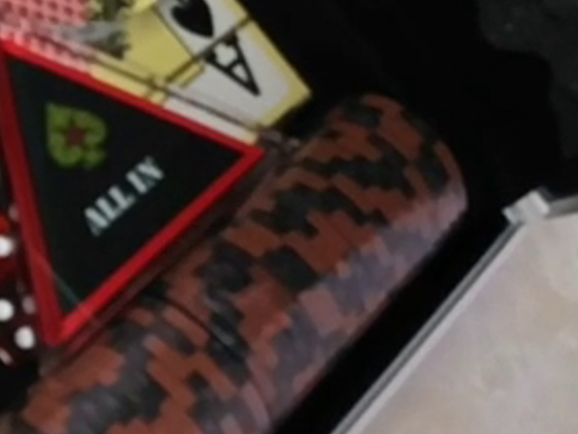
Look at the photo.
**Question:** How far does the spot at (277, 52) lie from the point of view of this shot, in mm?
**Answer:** 230 millimeters

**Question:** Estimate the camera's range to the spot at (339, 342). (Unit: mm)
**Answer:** 206 millimeters

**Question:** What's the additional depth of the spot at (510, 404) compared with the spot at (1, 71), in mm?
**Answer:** 79 millimeters

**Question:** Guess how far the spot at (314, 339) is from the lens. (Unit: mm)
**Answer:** 200 millimeters

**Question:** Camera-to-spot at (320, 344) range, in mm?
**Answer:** 201 millimeters

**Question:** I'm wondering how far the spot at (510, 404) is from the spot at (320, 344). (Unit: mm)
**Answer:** 93 millimeters

